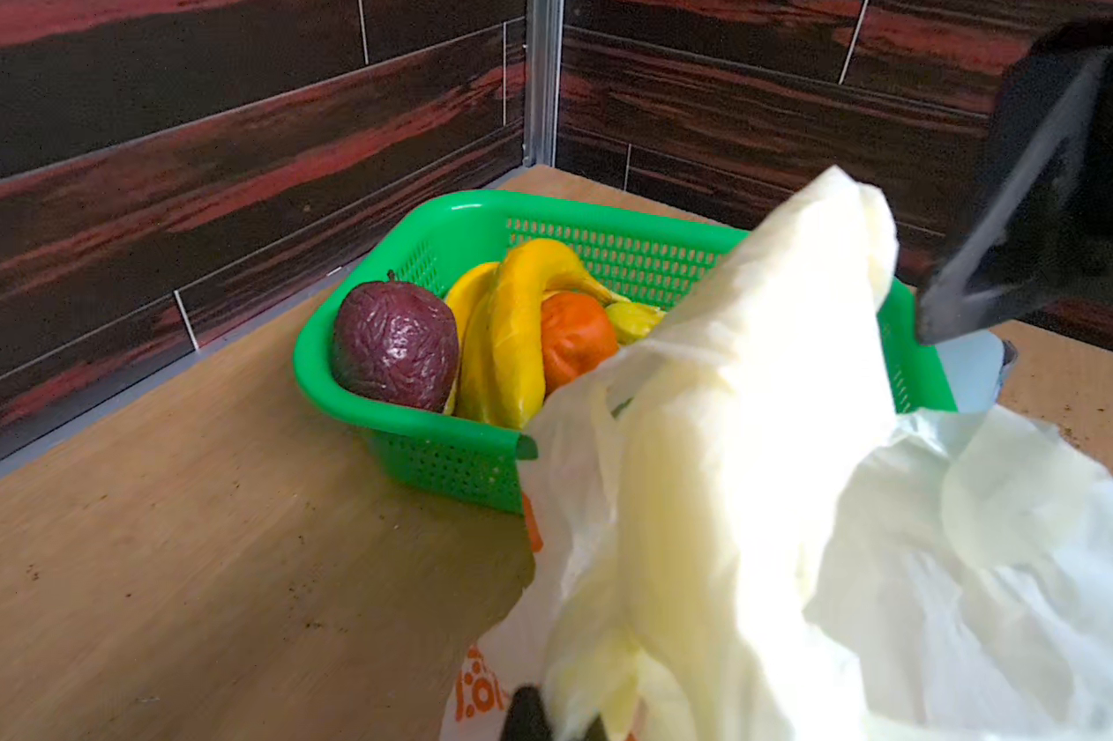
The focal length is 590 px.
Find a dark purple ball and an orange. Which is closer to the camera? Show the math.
Dark purple ball: pixel (397, 345), depth ≈ 32.4 cm
Orange: pixel (578, 339), depth ≈ 40.5 cm
Comparison: 32.4 < 40.5
Closer: dark purple ball
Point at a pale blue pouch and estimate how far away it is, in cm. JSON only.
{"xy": [977, 367], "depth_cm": 44.9}
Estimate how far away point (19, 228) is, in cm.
36.9
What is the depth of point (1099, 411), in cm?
48.1
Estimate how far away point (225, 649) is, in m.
0.313
